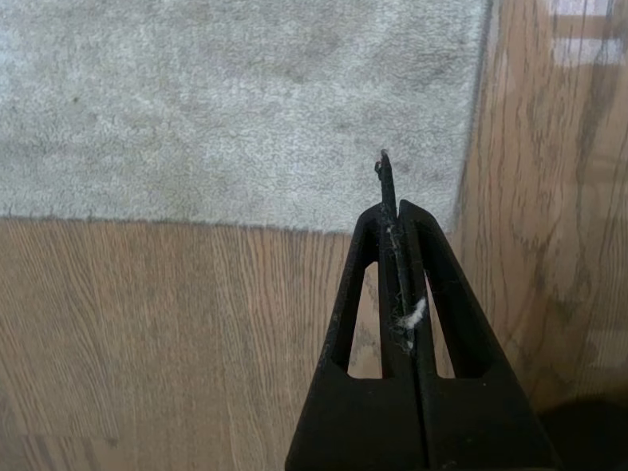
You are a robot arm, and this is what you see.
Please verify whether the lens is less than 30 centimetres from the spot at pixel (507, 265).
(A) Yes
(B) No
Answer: B
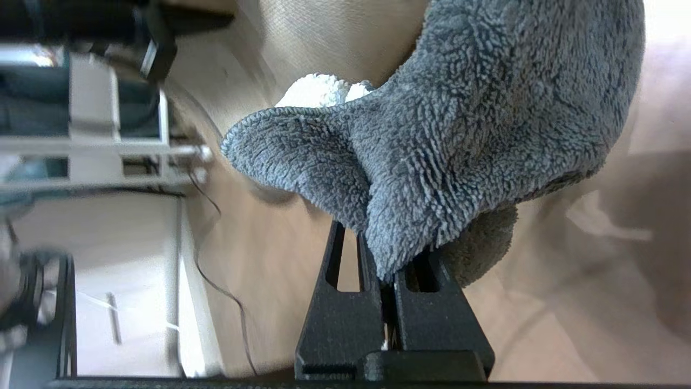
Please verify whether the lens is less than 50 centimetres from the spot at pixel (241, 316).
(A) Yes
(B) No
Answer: B
